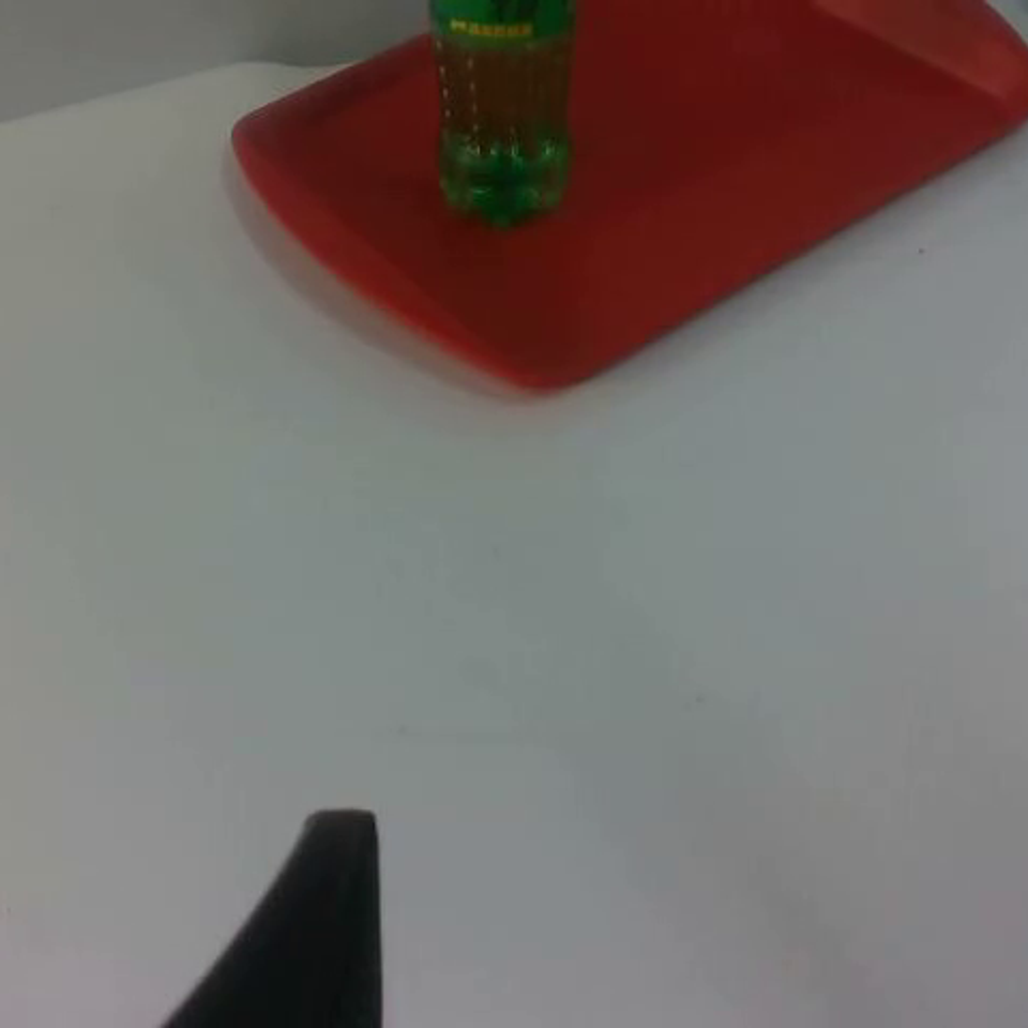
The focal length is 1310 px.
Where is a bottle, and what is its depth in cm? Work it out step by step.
Position in the image: (502, 52)
Edges: (442, 113), (566, 113)
Size in pixels = 566 − 442 = 124 px
Real size ≈ 5.7 cm
Depth = focal length × real size / size in pixels = 1310 × 5.7 / 124 = 60.2 cm
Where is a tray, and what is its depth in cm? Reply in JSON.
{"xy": [739, 127], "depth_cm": 67.7}
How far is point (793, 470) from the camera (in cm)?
52.6
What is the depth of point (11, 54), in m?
0.70
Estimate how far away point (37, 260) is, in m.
0.64
